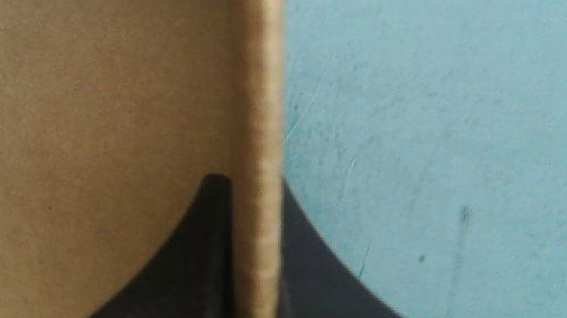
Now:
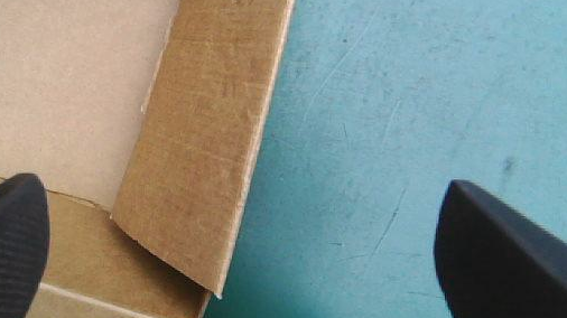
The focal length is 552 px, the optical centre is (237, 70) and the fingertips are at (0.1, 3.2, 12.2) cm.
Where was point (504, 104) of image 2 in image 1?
[453, 156]
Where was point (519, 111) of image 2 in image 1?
[468, 162]
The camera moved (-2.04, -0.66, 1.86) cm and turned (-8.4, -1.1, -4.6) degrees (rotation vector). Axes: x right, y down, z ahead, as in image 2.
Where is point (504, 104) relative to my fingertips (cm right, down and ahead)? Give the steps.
Match in image 1: (453, 156)
Lens distortion: small
Without the rotation = (453, 156) rotated by (8.4, 1.1, 4.6) degrees = (458, 92)
Parallax in x = 458 - 504 = -46 px
Pixels from centre = 458 - 237 = 221 px
Depth = (focal length * move right - pixels from centre * move ahead) / parallax = (552 * (-2.04) - 221 * 1.86) / (-46) = (-1126.08 - 411.06) / (-46) = -1537.14 / (-46) = 33.4 cm
Right of the camera = (x - centre x) * depth / focal length = (504 - 237) * 33.4 / 552 = 16.2 cm
Down from the camera = (y - centre y) * depth / focal length = (104 - 70) * 33.4 / 552 = 2.1 cm
Offset = (right, down, depth) - fingertips = (16.2, 2.1, 33.4) - (0.1, 3.2, 12.2) = (16.1, -1.1, 21.2) cm
Between the fingers? no
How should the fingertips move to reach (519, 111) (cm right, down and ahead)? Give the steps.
Match in image 1: (468, 162)
Lens distortion: small
Without the rotation = (468, 162) rotated by (8.4, 1.1, 4.6) degrees = (472, 99)
Parallax in x = 472 - 519 = -47 px
Pixels from centre = 472 - 237 = 235 px
Depth = (focal length * move right - pixels from centre * move ahead) / parallax = (552 * (-2.04) - 235 * 1.86) / (-47) = (-1126.08 - 437.1) / (-47) = -1563.18 / (-47) = 33.3 cm
Right of the camera: about 16.8 cm
Down from the camera: about 2.5 cm
Offset = (right, down, depth) - fingertips = (16.8, 2.5, 33.3) - (0.1, 3.2, 12.2) = (16.7, -0.7, 21.1) cm
Between the fingers? no
